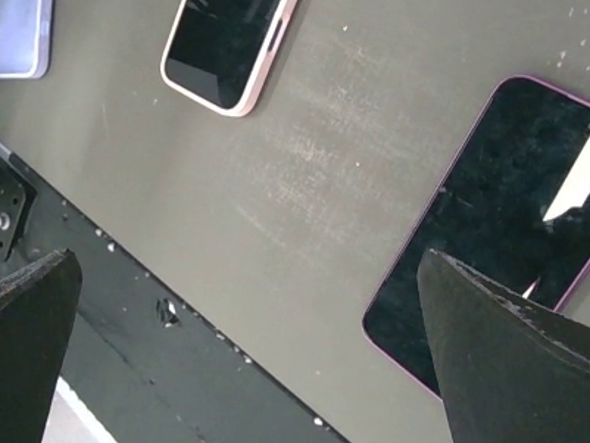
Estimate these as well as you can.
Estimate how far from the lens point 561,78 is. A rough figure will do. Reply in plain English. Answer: The camera's distance to point 561,78 comes out to 25 cm.
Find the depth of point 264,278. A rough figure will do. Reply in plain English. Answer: Looking through the camera, point 264,278 is about 34 cm away.
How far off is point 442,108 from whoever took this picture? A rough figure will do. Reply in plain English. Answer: Seen from the camera, point 442,108 lies at a depth of 28 cm.
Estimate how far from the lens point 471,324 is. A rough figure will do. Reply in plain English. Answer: Point 471,324 lies at roughly 12 cm from the camera.
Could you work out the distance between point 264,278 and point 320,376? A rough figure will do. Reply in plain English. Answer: The Euclidean distance from point 264,278 to point 320,376 measures 6 cm.
